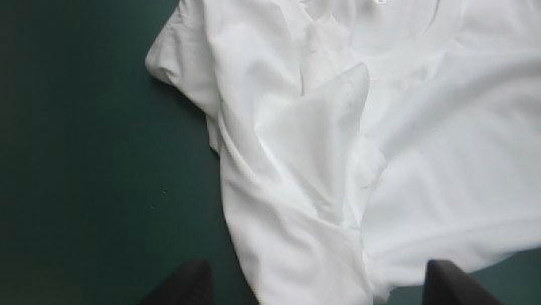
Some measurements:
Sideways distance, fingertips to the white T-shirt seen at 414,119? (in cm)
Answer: 7.7 to the right
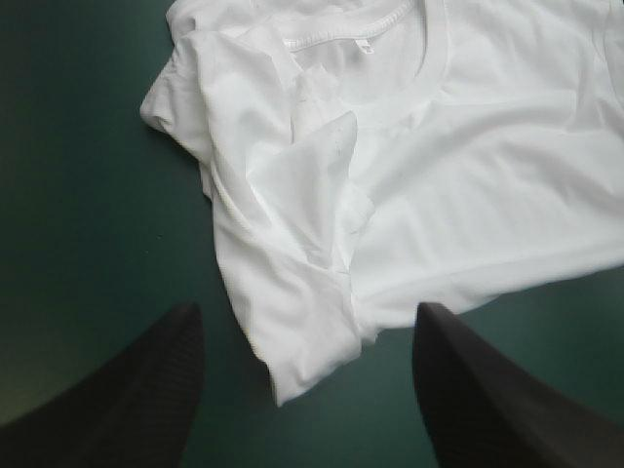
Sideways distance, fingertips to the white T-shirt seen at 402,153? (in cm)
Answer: 7.8 to the right
